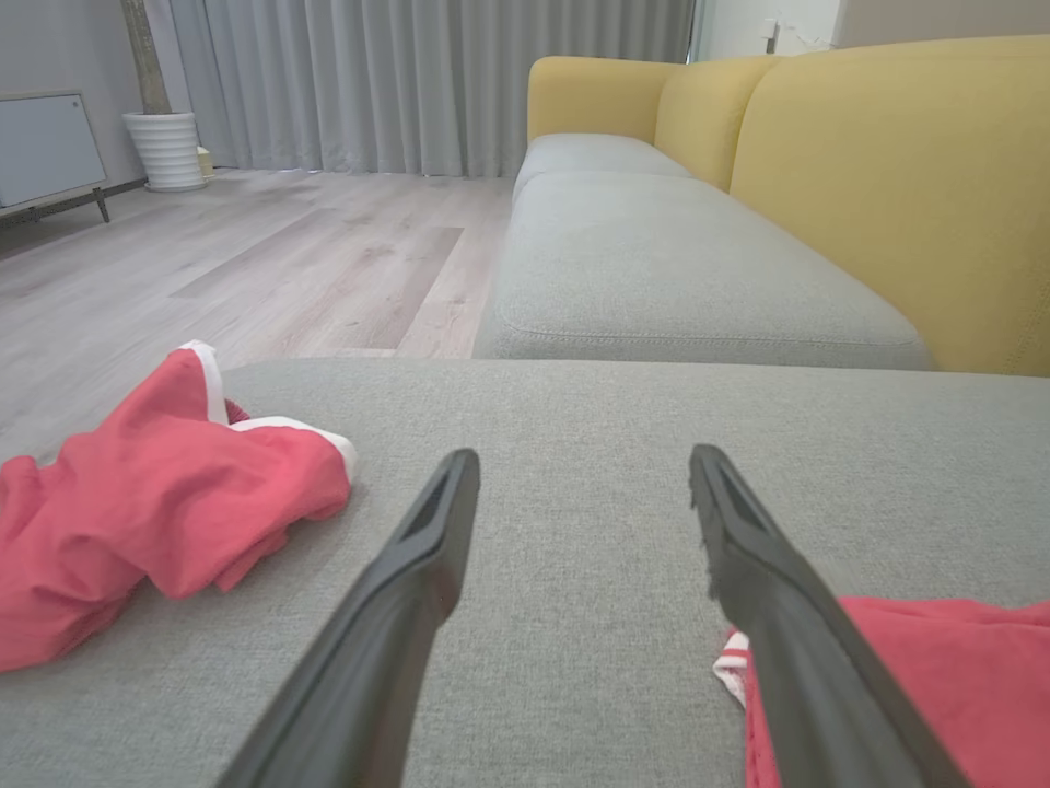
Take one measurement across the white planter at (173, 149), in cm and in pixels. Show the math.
Real size ≈ 29.0 cm
Edge pixels: (139, 155), (197, 145)
Size in the image = √((197 − 139)² + (155 − 145)²) = 59 px
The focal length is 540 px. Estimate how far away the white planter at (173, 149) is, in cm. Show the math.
Depth = focal length × real size ÷ size in the image = 540 × 29.0 ÷ 59 = 265.4 cm
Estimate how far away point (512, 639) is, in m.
0.221
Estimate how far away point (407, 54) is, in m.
3.168
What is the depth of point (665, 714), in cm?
19.8
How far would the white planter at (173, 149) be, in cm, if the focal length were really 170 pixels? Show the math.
Depth = focal length × real size ÷ size in the image = 170 × 29.0 ÷ 59 = 83.6 cm
